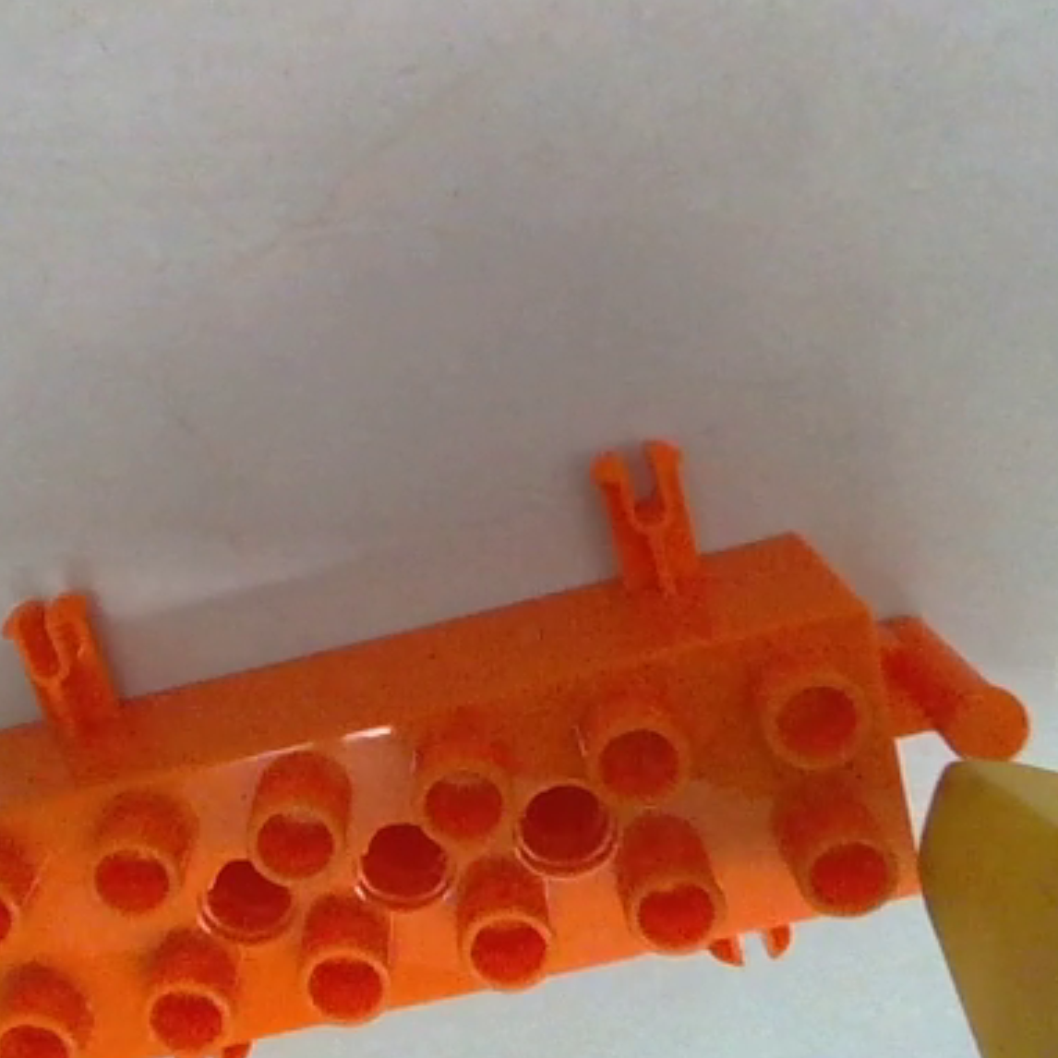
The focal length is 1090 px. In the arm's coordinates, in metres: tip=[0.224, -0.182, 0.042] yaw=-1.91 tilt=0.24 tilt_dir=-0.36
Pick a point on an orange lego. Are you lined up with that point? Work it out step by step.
Orange lego: pixel (641, 763)
Going straight down, the gripper lands at: (408, 752)
Gap right in the picture ≈ 0.022 m
Gap up in the picture ≈ -0.001 m
Picture right, in the arm's axes = (cos(yaw), sin(yaw)) = (cos(-1.91), sin(-1.91)) = (-0.333, -0.943)
Picture up, in the arm's axes = (-sin(yaw), cos(yaw)) = (0.943, -0.333)
Move = gap right × picture right + gap up × picture up = 0.022 × (-0.333, -0.943) + (-0.001) × (0.943, -0.333) = (-0.008, -0.020) m
Goal = tip + move = (0.224, -0.182) + (-0.008, -0.020) = (0.216, -0.202) m
Distance to move = √((-0.008)² + (-0.020)²) = 0.022 m
Lined up (within 0.02 m)? 0.022 ≥ 0.02, so no
